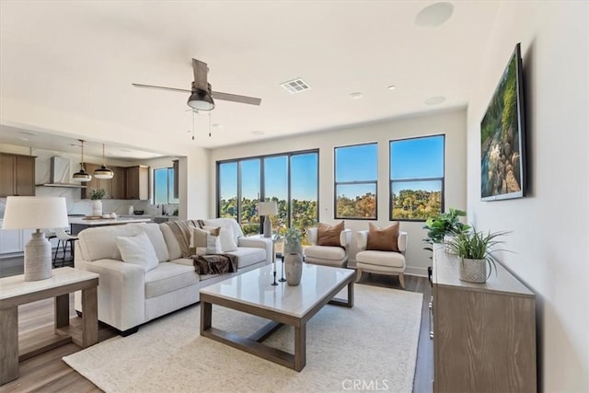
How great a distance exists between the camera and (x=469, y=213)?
3.70 metres

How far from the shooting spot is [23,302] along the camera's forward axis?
1896mm

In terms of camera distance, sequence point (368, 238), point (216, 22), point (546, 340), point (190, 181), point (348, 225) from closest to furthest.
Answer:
point (546, 340) < point (216, 22) < point (368, 238) < point (348, 225) < point (190, 181)

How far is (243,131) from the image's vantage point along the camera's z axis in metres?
5.50

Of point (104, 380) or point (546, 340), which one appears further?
point (104, 380)

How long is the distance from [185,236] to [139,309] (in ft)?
4.41

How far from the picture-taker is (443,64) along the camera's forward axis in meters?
2.86

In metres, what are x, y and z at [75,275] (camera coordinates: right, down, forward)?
(-1.89, 0.69, 2.28)

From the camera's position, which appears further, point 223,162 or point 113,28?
point 223,162

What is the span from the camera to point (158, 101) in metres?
3.89

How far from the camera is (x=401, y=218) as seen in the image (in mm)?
4738

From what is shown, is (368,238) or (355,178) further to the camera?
(355,178)

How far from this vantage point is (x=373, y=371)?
195 cm

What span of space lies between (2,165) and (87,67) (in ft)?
18.0

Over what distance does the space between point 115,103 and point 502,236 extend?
16.1 ft

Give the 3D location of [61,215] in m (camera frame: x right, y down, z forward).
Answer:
(-1.92, 0.16, 2.16)

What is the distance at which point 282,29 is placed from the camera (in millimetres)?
2275

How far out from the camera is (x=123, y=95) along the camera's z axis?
363 cm

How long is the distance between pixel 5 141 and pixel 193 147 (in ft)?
13.3

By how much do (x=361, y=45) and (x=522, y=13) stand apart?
1.24 meters

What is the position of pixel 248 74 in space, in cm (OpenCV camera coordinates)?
(-53, -141, 304)

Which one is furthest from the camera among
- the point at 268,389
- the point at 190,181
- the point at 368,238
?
the point at 190,181

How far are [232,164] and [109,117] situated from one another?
297 centimetres
